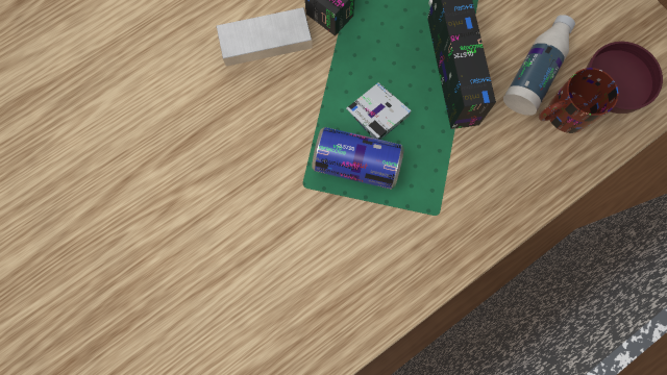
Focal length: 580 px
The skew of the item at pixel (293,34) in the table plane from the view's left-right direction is 13°.
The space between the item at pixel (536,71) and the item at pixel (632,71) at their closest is 3.6 cm.
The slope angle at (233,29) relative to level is 0°.
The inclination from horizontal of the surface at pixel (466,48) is 0°.
